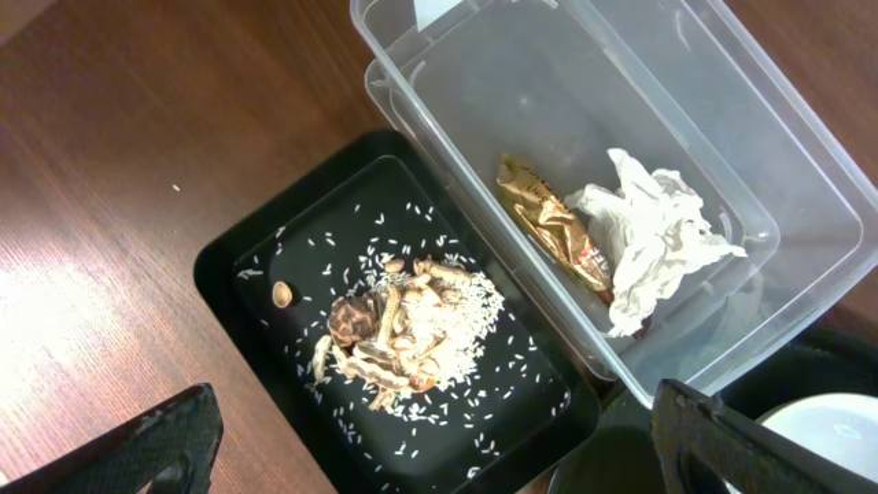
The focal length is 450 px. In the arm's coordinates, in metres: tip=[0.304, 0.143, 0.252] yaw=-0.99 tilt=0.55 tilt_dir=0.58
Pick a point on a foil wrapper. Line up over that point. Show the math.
Foil wrapper: pixel (538, 210)
Spot straight below the gripper: (438, 323)
Offset right in the picture: about 0.074 m
Offset up in the picture: about 0.085 m
Picture right, in the arm's axes = (cos(yaw), sin(yaw)) = (cos(-0.99), sin(-0.99)) = (0.549, -0.836)
Picture up, in the arm's axes = (-sin(yaw), cos(yaw)) = (0.836, 0.549)
Move = offset right * picture right + offset up * picture up = 0.074 * (0.549, -0.836) + 0.085 * (0.836, 0.549) = (0.112, -0.015) m
Goal = tip + move = (0.304, 0.143) + (0.112, -0.015) = (0.416, 0.128) m
Length of the move = sqrt(0.112^2 + (-0.015)^2) = 0.113 m
Lined up before moving (within 0.02 m)? 0.113 >= 0.02, so no
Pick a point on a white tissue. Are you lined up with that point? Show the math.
White tissue: pixel (648, 227)
Spot straight below the gripper: (438, 323)
Offset right in the picture: about 0.147 m
Offset up in the picture: about 0.071 m
Picture right, in the arm's axes = (cos(yaw), sin(yaw)) = (cos(-0.99), sin(-0.99)) = (0.549, -0.836)
Picture up, in the arm's axes = (-sin(yaw), cos(yaw)) = (0.836, 0.549)
Move = offset right * picture right + offset up * picture up = 0.147 * (0.549, -0.836) + 0.071 * (0.836, 0.549) = (0.140, -0.084) m
Goal = tip + move = (0.304, 0.143) + (0.140, -0.084) = (0.444, 0.059) m
Length of the move = sqrt(0.140^2 + (-0.084)^2) = 0.163 m
Lined up (within 0.02 m)? 0.163 >= 0.02, so no
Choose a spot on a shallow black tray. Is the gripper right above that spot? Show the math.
Shallow black tray: pixel (373, 179)
Spot straight below the gripper: (438, 323)
Offset right in the picture: about -0.053 m
Offset up in the picture: about 0.114 m
Picture right, in the arm's axes = (cos(yaw), sin(yaw)) = (cos(-0.99), sin(-0.99)) = (0.549, -0.836)
Picture up, in the arm's axes = (-sin(yaw), cos(yaw)) = (0.836, 0.549)
Move = offset right * picture right + offset up * picture up = -0.053 * (0.549, -0.836) + 0.114 * (0.836, 0.549) = (0.066, 0.107) m
Goal = tip + move = (0.304, 0.143) + (0.066, 0.107) = (0.370, 0.250) m
Length of the move = sqrt(0.066^2 + 0.107^2) = 0.126 m
Lined up (within 0.02 m)? 0.126 >= 0.02, so no
